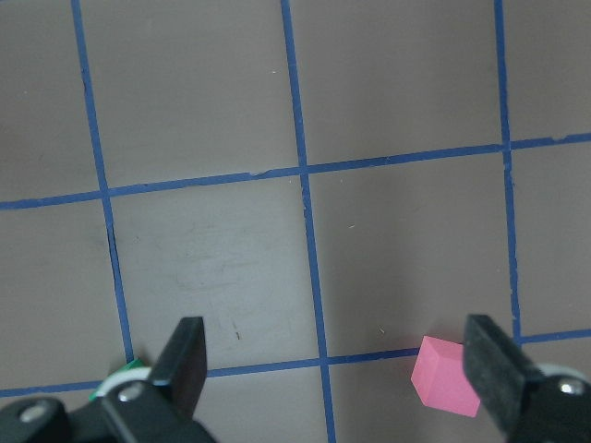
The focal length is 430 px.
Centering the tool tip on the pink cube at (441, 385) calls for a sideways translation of 13.4 centimeters right.
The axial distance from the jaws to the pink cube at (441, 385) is 27.8 centimeters.
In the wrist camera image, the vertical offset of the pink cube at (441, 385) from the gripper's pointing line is 20.2 centimeters down.
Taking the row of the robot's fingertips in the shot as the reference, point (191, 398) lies below it.
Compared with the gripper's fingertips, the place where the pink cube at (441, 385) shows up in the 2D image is lower.
